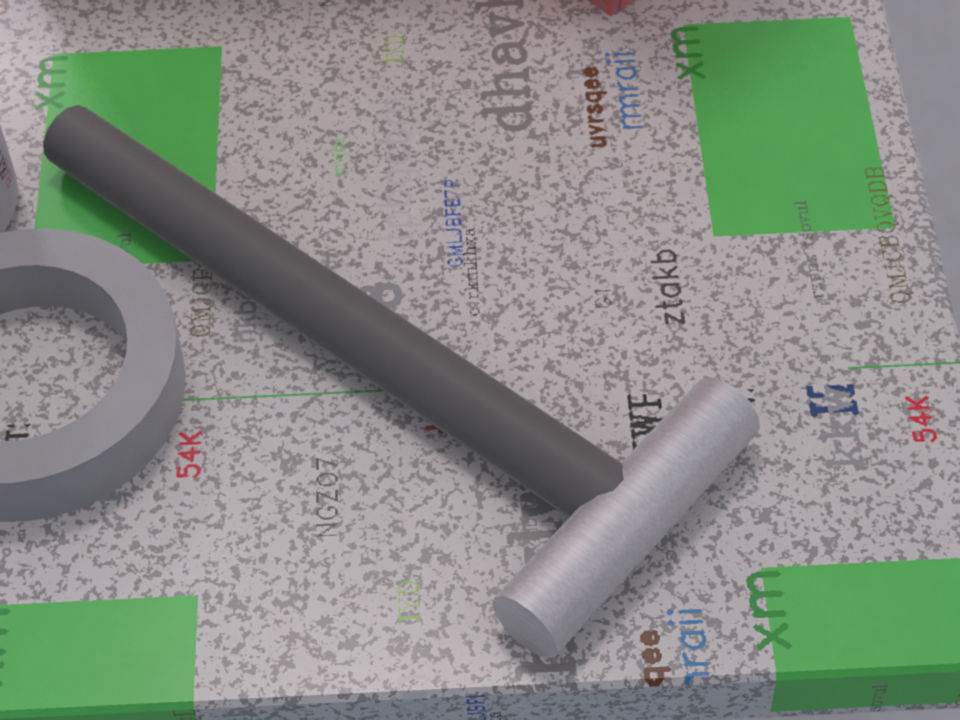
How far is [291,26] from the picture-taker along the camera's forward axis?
83.7cm

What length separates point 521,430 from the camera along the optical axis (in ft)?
2.251

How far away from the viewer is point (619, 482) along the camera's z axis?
2.207 feet

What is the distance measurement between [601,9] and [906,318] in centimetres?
19.0

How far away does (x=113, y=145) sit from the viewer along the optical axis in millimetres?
766

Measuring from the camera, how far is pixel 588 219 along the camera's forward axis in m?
0.773

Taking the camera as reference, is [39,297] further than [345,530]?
Yes

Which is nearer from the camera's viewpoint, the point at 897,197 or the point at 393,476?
the point at 393,476

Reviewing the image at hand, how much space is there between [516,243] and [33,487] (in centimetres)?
20.1

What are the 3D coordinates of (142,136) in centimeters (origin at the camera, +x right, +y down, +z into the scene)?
(-13.2, -8.7, 80.3)

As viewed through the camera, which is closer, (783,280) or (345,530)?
(345,530)

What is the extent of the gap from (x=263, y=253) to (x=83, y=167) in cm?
8.6

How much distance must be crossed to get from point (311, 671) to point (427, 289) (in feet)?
0.525

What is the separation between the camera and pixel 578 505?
67.6cm

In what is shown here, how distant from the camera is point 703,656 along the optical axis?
663 mm

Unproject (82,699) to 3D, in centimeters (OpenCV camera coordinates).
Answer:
(-12.7, 10.9, 65.9)

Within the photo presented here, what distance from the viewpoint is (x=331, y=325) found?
28.28 inches
